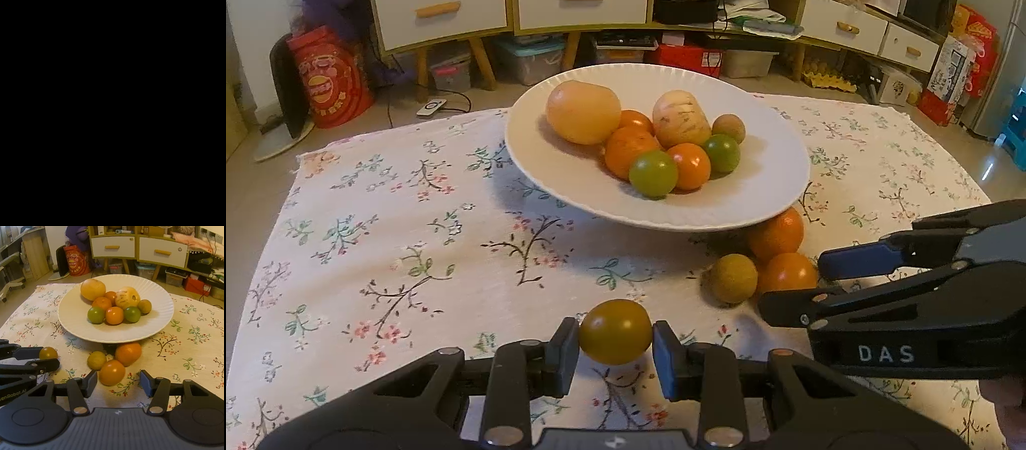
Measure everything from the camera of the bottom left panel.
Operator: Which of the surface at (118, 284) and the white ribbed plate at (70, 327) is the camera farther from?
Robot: The surface at (118, 284).
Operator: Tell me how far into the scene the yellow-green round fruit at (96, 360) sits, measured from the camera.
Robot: About 171 millimeters.
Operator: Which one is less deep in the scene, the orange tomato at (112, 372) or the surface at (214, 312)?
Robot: The orange tomato at (112, 372).
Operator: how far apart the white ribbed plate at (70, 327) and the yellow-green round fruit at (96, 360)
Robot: About 63 millimeters.
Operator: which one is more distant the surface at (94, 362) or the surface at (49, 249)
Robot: The surface at (49, 249).
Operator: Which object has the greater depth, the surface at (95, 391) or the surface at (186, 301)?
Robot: The surface at (186, 301).
